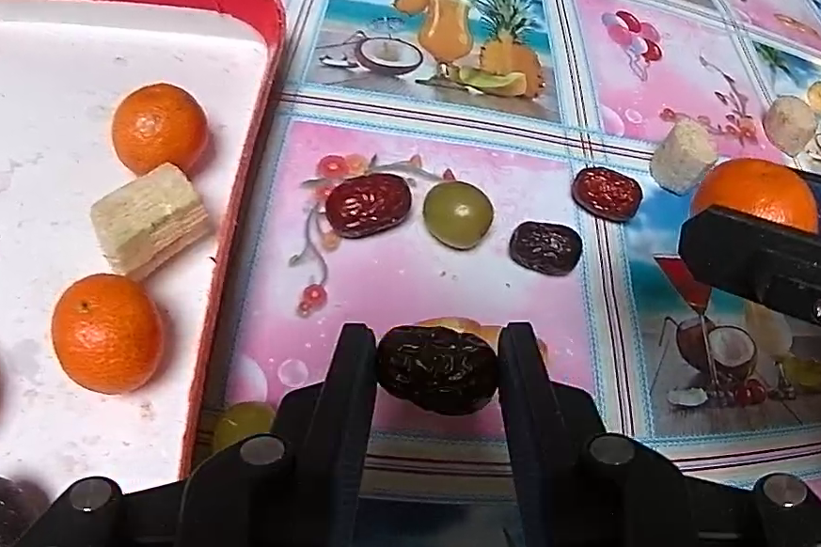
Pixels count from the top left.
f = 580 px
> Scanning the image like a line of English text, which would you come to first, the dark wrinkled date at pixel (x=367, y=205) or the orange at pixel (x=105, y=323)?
the orange
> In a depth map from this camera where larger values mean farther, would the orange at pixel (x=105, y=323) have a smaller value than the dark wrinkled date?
yes
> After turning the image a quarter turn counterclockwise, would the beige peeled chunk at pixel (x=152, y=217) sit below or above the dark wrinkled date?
below
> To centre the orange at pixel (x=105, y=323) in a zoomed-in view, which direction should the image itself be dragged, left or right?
right
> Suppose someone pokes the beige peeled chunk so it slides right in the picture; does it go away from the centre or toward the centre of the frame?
toward the centre
